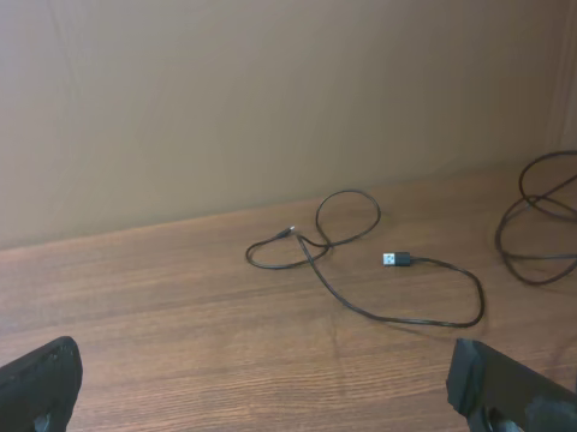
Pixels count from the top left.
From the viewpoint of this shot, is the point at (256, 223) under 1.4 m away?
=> Yes.
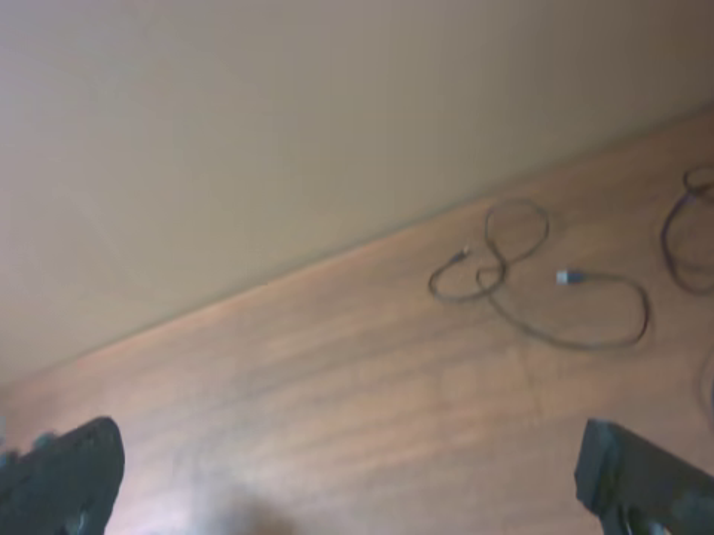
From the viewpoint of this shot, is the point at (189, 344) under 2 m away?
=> Yes.
